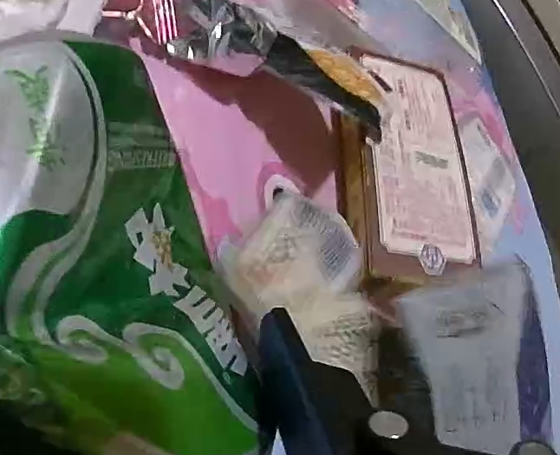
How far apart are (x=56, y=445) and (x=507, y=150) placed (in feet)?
1.674

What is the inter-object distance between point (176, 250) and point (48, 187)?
26 millimetres

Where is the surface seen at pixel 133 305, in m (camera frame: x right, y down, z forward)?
(-0.024, 0.013, 0.087)

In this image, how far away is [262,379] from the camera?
4.15 inches

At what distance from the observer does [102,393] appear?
0.254ft

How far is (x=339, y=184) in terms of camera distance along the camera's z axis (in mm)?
239

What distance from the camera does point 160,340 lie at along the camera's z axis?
0.287ft

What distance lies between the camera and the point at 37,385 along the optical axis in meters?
0.073

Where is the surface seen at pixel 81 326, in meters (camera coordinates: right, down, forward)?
(-0.031, 0.016, 0.080)

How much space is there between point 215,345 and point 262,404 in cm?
1.6

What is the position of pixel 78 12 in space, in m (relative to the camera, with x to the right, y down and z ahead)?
(-0.063, -0.070, 0.152)

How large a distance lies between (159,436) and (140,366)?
12 mm

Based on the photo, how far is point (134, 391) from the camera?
0.080 metres

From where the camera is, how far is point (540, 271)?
0.461 metres

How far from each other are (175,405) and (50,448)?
0.022 m

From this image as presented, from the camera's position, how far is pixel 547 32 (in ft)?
2.161

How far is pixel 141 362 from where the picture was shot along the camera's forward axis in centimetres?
8.3
